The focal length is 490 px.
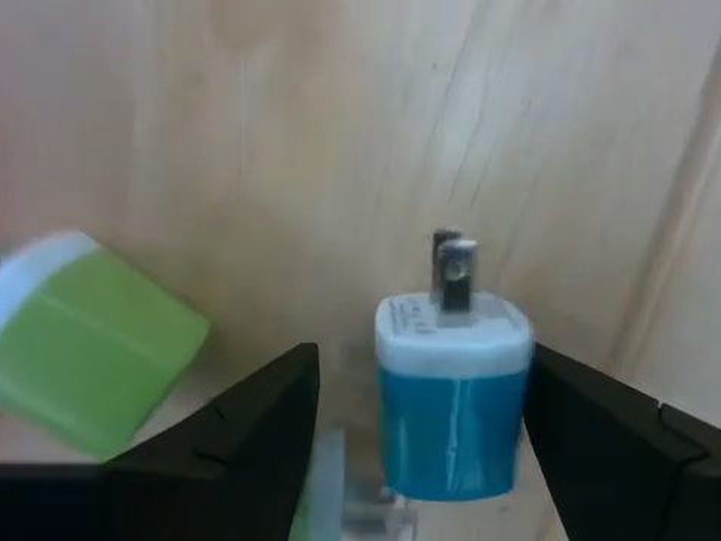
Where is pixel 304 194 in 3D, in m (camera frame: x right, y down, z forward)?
(-0.012, -0.017, 0.107)

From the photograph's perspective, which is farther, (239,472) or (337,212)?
(337,212)

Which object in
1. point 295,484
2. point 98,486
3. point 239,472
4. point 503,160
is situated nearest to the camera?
point 98,486

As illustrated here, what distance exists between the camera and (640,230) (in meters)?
0.112

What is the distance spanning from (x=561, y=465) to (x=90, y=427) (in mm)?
84

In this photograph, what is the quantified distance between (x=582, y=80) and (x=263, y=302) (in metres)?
0.086

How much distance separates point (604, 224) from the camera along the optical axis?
0.111 m

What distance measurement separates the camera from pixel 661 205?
0.110 meters

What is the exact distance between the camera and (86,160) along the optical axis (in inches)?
4.09

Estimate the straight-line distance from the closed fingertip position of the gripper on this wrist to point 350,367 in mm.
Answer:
19

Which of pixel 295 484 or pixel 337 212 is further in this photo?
pixel 337 212

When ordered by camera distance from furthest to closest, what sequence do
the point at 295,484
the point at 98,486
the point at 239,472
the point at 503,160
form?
the point at 503,160, the point at 295,484, the point at 239,472, the point at 98,486

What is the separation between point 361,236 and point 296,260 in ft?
0.051

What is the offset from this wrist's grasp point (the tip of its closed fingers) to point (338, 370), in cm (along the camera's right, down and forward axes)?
(-1.9, 0.4, 0.9)

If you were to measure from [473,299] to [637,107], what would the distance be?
5.6 centimetres

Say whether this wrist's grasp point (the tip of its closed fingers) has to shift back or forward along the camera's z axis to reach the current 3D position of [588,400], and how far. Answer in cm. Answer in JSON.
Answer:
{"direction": "back", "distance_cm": 3.3}

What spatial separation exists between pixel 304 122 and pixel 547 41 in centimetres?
5.4

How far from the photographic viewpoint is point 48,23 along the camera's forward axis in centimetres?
9.7

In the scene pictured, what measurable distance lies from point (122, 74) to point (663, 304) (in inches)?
5.23

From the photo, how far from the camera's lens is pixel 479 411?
0.289 ft

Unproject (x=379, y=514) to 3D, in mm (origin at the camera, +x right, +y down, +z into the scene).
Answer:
(5, 65, 128)

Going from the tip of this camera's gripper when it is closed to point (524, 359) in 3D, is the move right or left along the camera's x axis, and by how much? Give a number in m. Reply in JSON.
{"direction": "right", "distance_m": 0.017}

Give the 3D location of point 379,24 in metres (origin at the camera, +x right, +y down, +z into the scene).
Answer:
(0.004, -0.050, 0.099)

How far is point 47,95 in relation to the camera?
0.330 ft

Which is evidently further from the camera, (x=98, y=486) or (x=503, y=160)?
(x=503, y=160)

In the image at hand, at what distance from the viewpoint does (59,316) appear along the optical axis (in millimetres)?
82

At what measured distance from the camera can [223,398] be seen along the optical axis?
7.6 centimetres
